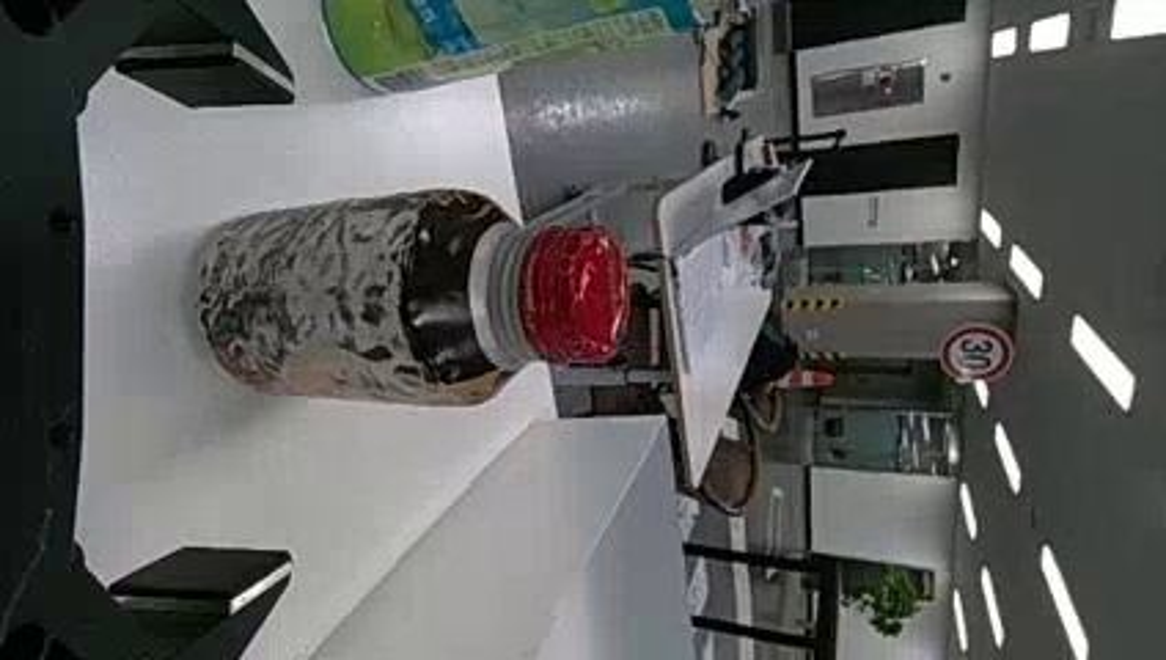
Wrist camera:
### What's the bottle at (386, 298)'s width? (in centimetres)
5.8

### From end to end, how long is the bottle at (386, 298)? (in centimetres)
13.0

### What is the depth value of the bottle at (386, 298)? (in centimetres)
15.0

